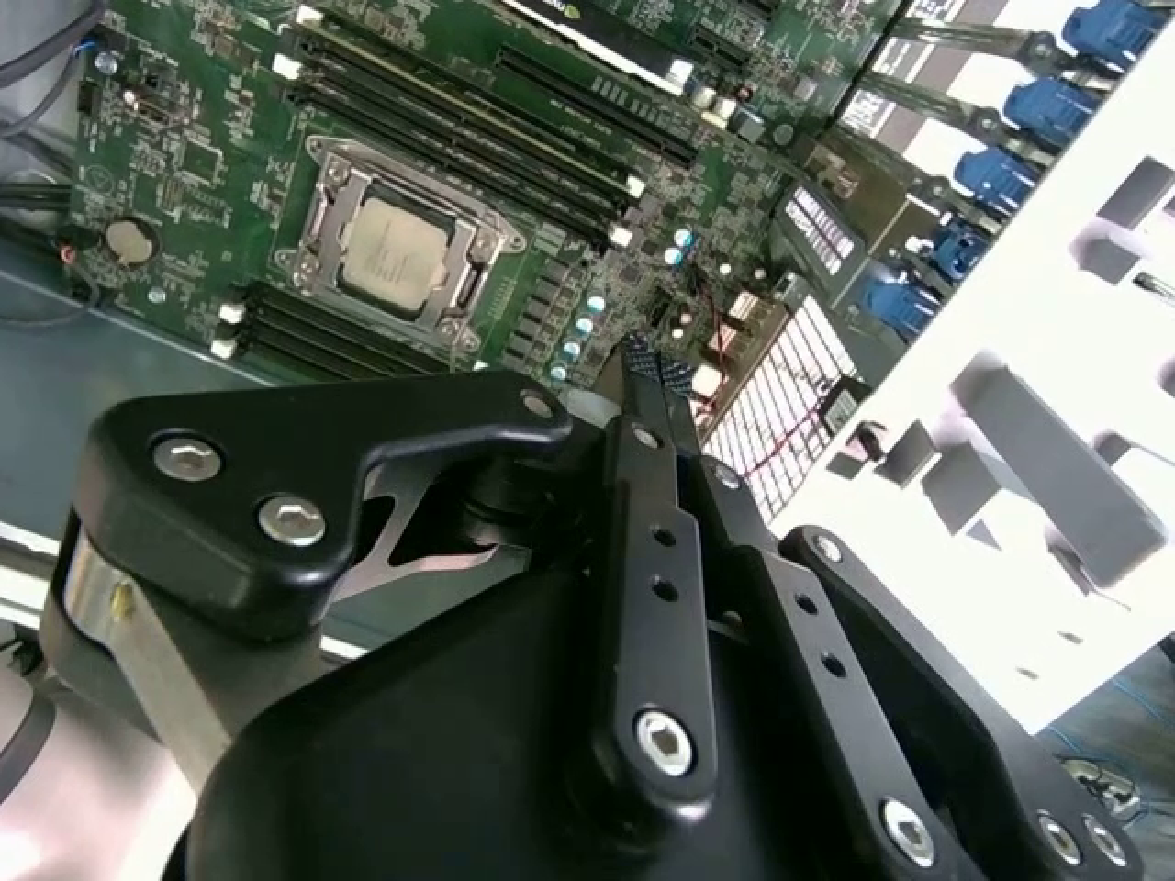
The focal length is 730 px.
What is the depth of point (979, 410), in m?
0.38
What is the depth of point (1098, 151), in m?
0.16
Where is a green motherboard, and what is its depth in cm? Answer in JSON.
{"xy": [333, 188], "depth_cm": 31.5}
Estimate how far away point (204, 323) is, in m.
0.35
